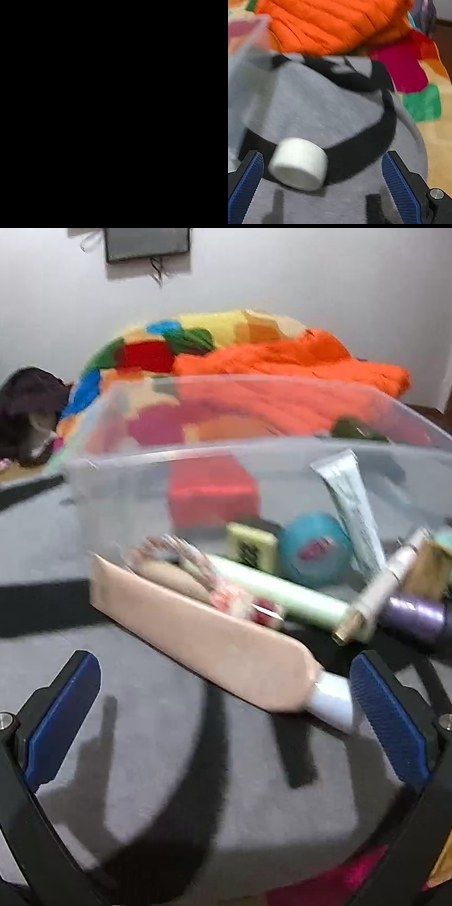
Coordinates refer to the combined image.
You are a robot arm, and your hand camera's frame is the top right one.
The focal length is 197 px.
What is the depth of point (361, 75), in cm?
21.9
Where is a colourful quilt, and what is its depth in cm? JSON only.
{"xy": [417, 71], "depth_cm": 44.6}
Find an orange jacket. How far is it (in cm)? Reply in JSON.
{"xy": [335, 14], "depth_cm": 43.4}
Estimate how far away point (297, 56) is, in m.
0.26
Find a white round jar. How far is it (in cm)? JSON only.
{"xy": [298, 168], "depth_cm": 12.4}
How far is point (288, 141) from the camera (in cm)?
14.0
